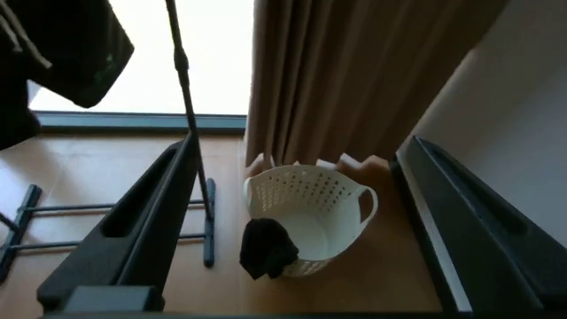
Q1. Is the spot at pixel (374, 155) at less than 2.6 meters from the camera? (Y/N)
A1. Y

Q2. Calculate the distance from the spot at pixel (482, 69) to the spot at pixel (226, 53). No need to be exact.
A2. Roughly 1.0 meters

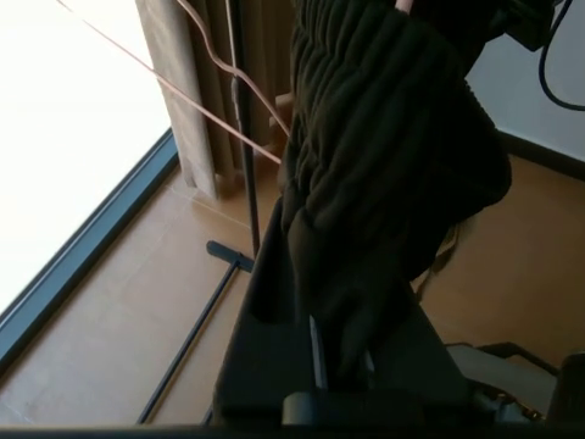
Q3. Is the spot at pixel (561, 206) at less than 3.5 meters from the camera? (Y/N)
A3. Y

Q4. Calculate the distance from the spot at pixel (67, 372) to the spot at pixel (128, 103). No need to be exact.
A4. Roughly 0.8 meters

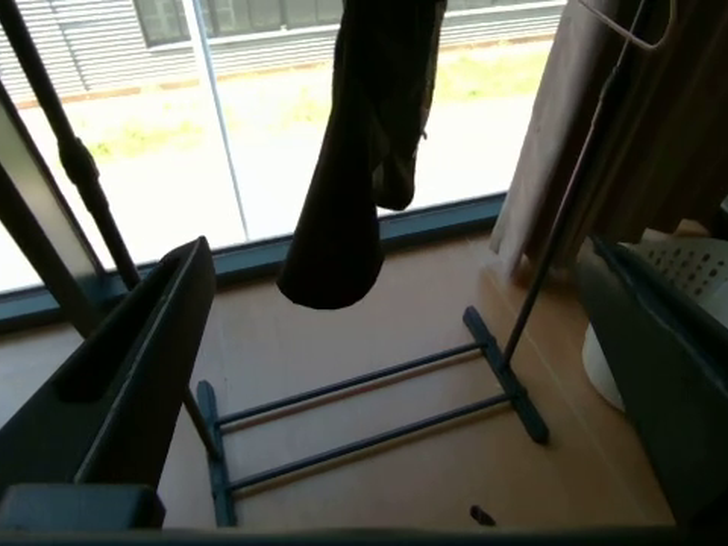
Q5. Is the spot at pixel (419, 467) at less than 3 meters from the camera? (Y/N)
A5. Y

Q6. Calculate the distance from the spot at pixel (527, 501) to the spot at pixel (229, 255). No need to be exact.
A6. Roughly 1.0 meters

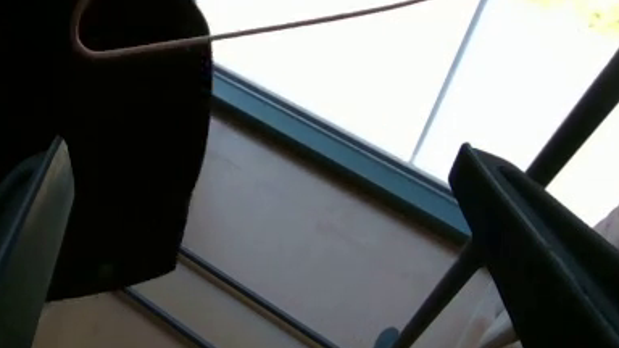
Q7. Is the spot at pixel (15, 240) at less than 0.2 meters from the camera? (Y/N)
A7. Y

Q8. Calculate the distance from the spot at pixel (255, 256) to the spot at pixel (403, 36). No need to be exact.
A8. Roughly 0.6 meters

